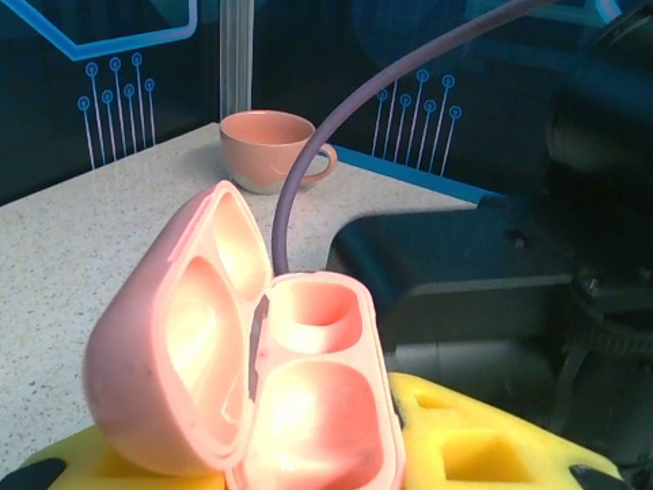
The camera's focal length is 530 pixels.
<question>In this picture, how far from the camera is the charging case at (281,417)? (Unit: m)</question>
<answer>0.071 m</answer>
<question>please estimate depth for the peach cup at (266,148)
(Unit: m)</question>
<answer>0.593 m</answer>
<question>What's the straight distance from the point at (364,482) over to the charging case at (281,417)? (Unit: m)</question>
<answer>0.014 m</answer>
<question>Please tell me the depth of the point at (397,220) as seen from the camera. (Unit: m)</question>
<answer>0.142 m</answer>
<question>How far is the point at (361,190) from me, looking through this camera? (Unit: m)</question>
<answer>0.691 m</answer>
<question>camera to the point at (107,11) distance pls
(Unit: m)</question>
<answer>0.622 m</answer>
